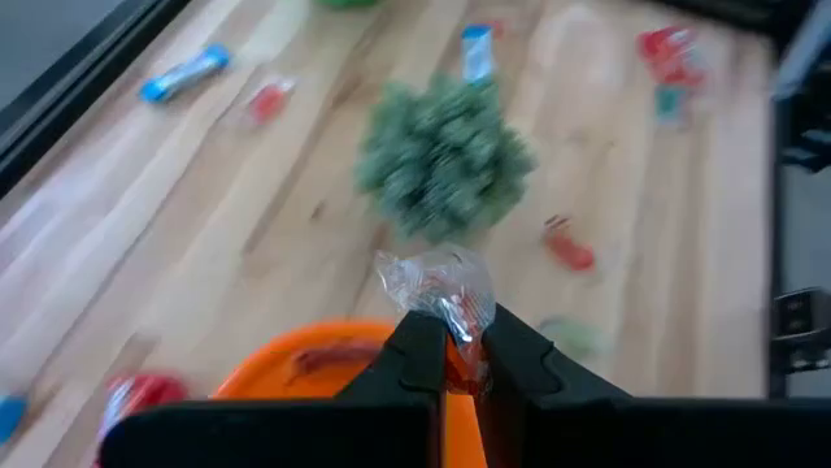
In the real world, how wide is the spiky green plant at 446,163?
about 135 mm
Find which of the spiky green plant at 446,163 and the orange bowl at 264,378 lies farther from the camera.
the spiky green plant
